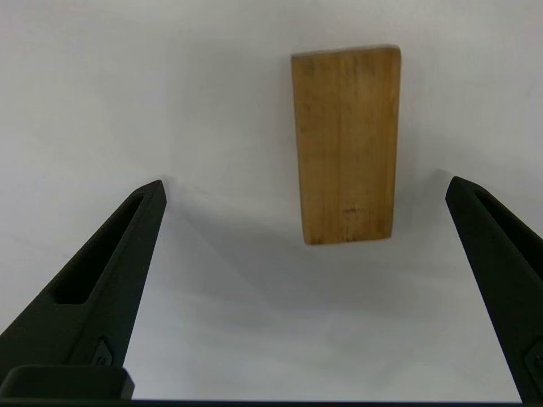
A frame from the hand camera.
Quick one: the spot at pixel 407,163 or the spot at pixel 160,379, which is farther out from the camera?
The spot at pixel 160,379
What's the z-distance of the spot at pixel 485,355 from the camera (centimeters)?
19.7cm
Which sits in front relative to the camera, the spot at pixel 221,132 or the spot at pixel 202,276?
The spot at pixel 221,132
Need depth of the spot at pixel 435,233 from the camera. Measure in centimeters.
16.2cm
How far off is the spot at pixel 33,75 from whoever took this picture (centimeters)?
12.9cm
